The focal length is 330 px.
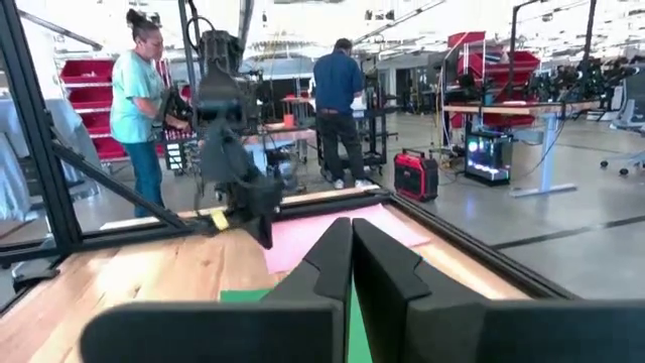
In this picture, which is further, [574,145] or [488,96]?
[574,145]

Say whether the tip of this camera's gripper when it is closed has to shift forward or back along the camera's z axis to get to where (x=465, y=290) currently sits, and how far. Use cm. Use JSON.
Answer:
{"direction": "back", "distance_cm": 4.7}

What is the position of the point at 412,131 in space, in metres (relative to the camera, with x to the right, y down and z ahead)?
(1.394, -0.752, 5.015)

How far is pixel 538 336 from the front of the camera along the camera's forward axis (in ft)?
0.116

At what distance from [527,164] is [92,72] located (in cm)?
567.3

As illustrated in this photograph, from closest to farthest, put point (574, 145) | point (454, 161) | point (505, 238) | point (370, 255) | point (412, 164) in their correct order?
point (370, 255), point (505, 238), point (412, 164), point (454, 161), point (574, 145)

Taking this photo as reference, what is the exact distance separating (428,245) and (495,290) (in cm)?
16.5

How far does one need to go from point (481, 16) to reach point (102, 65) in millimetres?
5195

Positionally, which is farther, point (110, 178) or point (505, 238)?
point (505, 238)

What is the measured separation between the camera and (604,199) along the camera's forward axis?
3047mm

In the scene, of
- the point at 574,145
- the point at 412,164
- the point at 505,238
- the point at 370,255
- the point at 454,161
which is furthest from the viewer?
the point at 574,145

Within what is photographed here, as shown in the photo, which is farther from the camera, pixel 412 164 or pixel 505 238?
pixel 412 164

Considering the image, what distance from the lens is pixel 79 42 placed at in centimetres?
439.1

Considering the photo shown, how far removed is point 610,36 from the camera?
4013 millimetres

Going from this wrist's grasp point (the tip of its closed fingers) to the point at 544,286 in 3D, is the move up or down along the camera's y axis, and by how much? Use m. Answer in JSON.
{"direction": "down", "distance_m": 0.124}

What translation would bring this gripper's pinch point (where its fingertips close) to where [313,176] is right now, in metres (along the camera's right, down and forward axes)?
(-0.101, -0.062, 3.739)

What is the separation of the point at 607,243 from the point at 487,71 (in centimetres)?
222.1

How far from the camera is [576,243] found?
230.0cm

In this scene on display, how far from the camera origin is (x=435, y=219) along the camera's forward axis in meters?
0.704

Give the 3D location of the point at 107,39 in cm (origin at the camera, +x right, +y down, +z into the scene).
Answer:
(-296.2, -194.5, 447.8)

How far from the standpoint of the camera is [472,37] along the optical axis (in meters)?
3.761

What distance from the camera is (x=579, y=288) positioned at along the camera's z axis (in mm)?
1818

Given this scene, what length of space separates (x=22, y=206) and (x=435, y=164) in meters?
3.563

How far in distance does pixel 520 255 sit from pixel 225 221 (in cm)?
230.4

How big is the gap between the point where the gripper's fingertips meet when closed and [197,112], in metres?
0.422

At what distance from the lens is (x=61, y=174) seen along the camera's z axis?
0.678 meters

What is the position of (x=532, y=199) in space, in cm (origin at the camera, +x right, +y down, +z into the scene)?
(206.2, 18.1, 317.4)
